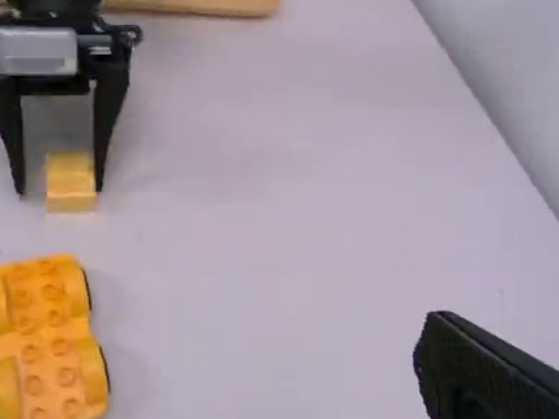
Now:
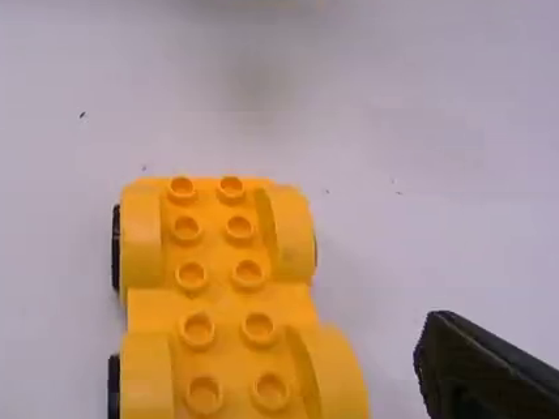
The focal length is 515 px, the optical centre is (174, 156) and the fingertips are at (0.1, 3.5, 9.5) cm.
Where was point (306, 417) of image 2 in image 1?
[81, 383]
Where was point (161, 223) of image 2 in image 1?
[6, 296]
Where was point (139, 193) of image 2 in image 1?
out of view
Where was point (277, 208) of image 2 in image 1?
[66, 280]
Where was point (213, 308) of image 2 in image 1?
[37, 339]
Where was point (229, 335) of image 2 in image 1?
[44, 351]
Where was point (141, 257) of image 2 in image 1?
out of view
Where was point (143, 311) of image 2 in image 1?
[1, 347]
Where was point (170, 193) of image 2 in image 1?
[11, 276]
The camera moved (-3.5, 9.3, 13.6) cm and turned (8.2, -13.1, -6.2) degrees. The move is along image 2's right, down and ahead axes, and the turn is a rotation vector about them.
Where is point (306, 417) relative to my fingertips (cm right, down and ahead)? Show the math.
Same point in image 1: (81, 383)
Lens distortion: small
With the camera's turn undone = (81, 383) rotated by (-8.2, 13.1, 6.2) degrees = (168, 466)
Shift in x = 168 − 306 = -138 px
Pixels from centre = 168 − 174 = -6 px
Depth = (focal length × move right − pixels from centre × move ahead) ÷ shift = (515 × (-3.5) − (-6) × 13.6) ÷ (-138) = (-1802.5 − (-81.6)) ÷ (-138) = -1720.9 ÷ (-138) = 12.5 cm
Right of the camera = (x − centre x) × depth ÷ focal length = (306 − 174) × 12.5 ÷ 515 = 3.2 cm
Down from the camera = (y − centre y) × depth ÷ focal length = (417 − 156) × 12.5 ÷ 515 = 6.3 cm
Offset = (right, down, depth) − fingertips = (3.2, 6.3, 12.5) − (0.1, 3.5, 9.5) = (3.1, 2.8, 3.0) cm
Between the fingers? no
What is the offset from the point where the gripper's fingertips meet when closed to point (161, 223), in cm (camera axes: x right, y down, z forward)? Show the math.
Same point in image 1: (6, 296)
Lens distortion: small
With the camera's turn undone = (6, 296) rotated by (-8.2, 13.1, 6.2) degrees = (107, 357)
Shift in y = 357 − 223 = 134 px
Pixels from centre = 357 − 156 = 201 px
Depth = (focal length × move down − pixels from centre × move ahead) ÷ shift = (515 × 9.3 − 201 × 13.6) ÷ 134 = (4789.5 − 2733.6) ÷ 134 = 2055.9 ÷ 134 = 15.3 cm
Right of the camera = (x − centre x) × depth ÷ focal length = (161 − 174) × 15.3 ÷ 515 = -0.4 cm
Down from the camera = (y − centre y) × depth ÷ focal length = (223 − 156) × 15.3 ÷ 515 = 2.0 cm
Offset = (right, down, depth) − fingertips = (-0.4, 2.0, 15.3) − (0.1, 3.5, 9.5) = (-0.5, -1.5, 5.8) cm
Between the fingers? no
